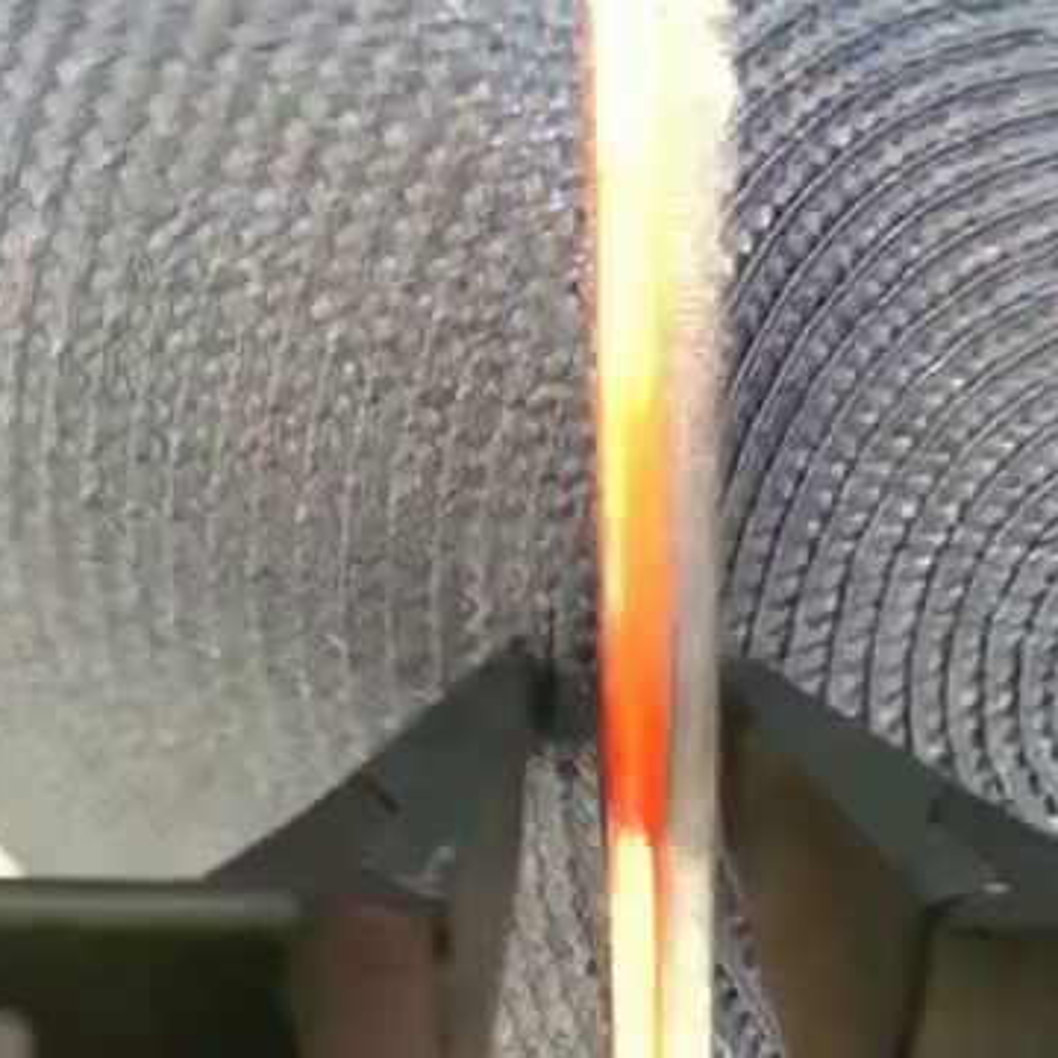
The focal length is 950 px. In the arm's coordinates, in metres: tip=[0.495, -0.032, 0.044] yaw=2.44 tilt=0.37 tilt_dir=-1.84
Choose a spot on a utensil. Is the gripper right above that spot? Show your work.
Utensil: pixel (636, 530)
Spot straight below the gripper: (599, 704)
Offset right in the picture: about 0.005 m
Offset up in the picture: about 0.020 m
Picture right, in the arm's axes = (cos(yaw), sin(yaw)) = (cos(2.44), sin(2.44)) = (-0.764, 0.645)
Picture up, in the arm's axes = (-sin(yaw), cos(yaw)) = (-0.645, -0.764)
Move = offset right * picture right + offset up * picture up = 0.005 * (-0.764, 0.645) + 0.020 * (-0.645, -0.764) = (-0.017, -0.012) m
Target = tip + move = (0.495, -0.032) + (-0.017, -0.012) = (0.478, -0.044) m
Length of the move = sqrt((-0.017)^2 + (-0.012)^2) = 0.021 m
Lined up (within 0.02 m)? 0.021 >= 0.02, so no
